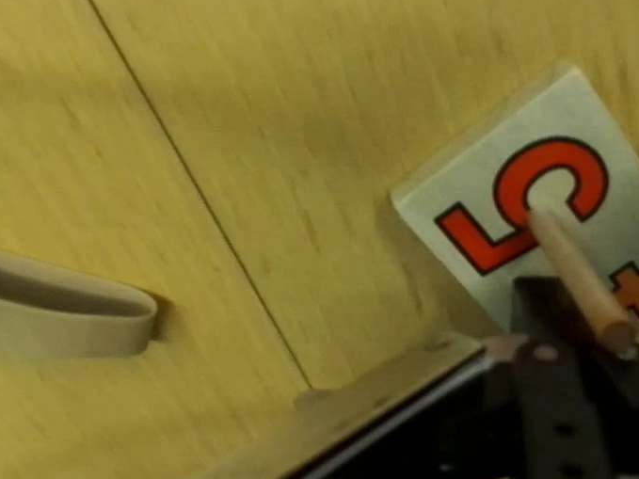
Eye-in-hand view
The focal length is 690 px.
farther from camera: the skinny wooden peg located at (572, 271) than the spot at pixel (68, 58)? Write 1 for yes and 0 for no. 0
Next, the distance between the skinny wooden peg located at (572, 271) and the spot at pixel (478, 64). Looks like 5cm.
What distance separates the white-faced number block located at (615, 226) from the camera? 16cm from the camera.
